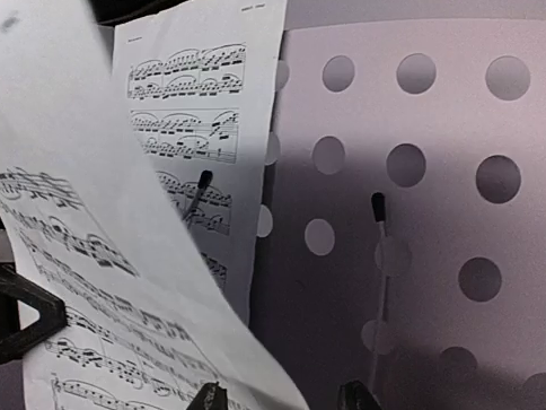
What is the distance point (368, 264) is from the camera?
183 mm

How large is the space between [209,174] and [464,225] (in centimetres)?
16.8

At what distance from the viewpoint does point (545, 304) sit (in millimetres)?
125

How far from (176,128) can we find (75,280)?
0.16 metres

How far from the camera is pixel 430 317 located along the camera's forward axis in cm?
16.1

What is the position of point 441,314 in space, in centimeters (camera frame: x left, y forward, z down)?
(-7.6, 15.8, 4.9)

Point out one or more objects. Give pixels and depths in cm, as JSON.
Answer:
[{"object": "stand desk", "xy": [472, 214], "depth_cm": 14.7}]

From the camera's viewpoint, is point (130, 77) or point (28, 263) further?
point (130, 77)

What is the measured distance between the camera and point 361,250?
0.19 m

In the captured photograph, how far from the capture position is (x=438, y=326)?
0.16 meters

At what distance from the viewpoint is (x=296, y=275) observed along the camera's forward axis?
21.4 cm

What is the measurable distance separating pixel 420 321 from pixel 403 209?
5.3cm

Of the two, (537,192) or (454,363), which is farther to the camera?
(454,363)

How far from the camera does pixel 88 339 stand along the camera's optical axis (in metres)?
0.18

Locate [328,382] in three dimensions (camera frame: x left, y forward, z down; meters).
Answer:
(-0.031, 0.203, 0.101)

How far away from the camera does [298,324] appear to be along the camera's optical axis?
0.706ft

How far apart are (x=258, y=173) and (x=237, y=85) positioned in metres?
0.06

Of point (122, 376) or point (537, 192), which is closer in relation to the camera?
point (537, 192)
